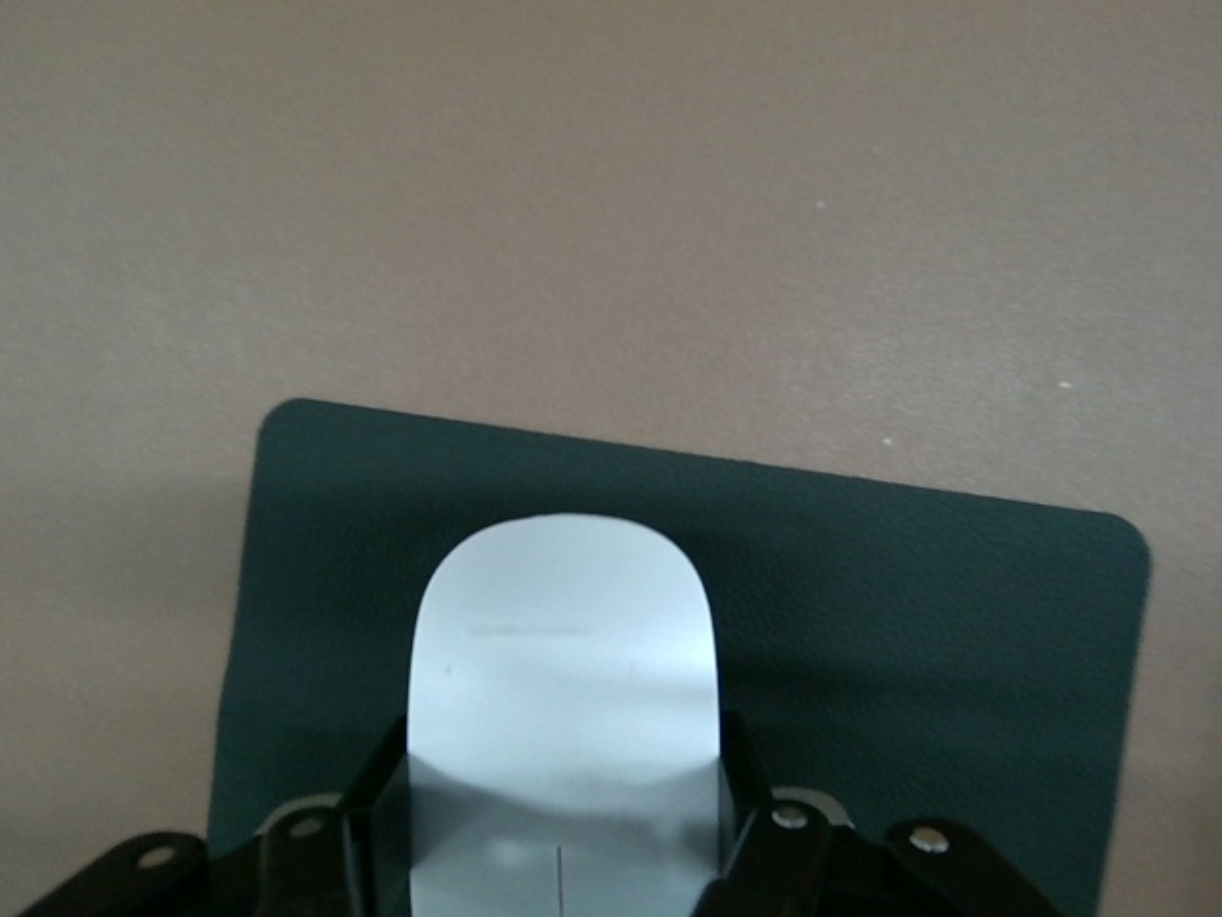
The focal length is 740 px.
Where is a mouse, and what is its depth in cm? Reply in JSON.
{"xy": [566, 734], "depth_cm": 13.5}
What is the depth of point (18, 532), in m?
0.188
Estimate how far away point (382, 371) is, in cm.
17.6
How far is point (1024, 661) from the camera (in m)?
0.161
